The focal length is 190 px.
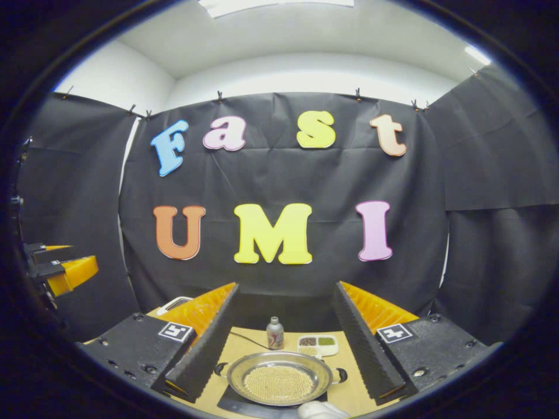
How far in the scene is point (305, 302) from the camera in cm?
78.4

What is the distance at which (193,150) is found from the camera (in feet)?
3.036

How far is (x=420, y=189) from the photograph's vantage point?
71.8cm

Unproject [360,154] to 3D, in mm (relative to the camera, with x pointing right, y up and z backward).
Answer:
(379, 296, -788)

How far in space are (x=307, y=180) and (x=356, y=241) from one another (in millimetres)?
379

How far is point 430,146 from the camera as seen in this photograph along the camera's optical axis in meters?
0.704

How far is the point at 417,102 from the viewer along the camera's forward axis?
748 mm

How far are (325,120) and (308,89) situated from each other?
34.8 cm

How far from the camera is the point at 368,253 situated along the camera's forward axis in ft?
2.440

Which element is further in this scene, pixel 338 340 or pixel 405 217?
pixel 405 217

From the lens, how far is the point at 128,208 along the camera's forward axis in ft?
3.050

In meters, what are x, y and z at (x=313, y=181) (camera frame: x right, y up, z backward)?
(0.153, 0.142, -0.829)

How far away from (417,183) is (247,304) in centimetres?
108.8

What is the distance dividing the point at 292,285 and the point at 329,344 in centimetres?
36.3

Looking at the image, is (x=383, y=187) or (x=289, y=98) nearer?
(x=383, y=187)

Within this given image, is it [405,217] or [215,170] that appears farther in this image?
[215,170]

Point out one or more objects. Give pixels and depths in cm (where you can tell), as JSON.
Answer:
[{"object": "black induction cooktop", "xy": [234, 404]}, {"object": "white divided dish", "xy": [318, 344], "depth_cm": 55.7}, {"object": "steel pot", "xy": [279, 384]}, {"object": "small bottle", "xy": [275, 333], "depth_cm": 53.9}]

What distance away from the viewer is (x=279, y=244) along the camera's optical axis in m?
0.824
